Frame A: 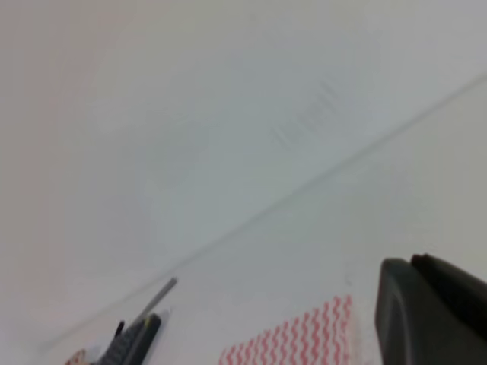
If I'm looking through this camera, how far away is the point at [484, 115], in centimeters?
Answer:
Approximately 60.0 cm.
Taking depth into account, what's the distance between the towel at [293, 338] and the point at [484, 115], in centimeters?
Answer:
Approximately 37.4 cm.
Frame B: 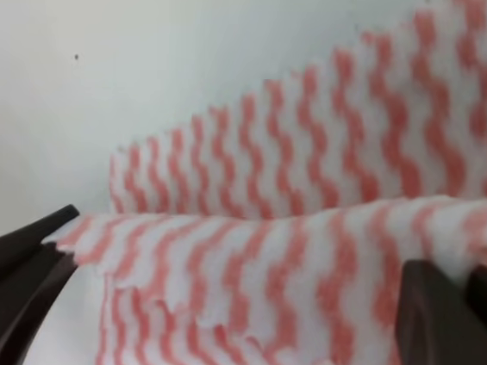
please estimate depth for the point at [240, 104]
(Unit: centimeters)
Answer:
Approximately 21.7 cm.
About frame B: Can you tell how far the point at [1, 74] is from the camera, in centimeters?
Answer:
Approximately 34.6 cm.
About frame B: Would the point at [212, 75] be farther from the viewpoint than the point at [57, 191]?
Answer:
No.
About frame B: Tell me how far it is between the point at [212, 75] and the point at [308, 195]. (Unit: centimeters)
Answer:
Approximately 7.4 cm.
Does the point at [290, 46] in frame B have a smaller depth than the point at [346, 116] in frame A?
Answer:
Yes.
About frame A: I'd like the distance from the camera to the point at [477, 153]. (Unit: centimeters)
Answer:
Approximately 55.1 cm.
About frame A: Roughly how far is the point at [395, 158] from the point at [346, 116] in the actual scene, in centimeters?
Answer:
Approximately 11.3 cm.
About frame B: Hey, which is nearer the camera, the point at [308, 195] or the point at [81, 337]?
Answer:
The point at [308, 195].
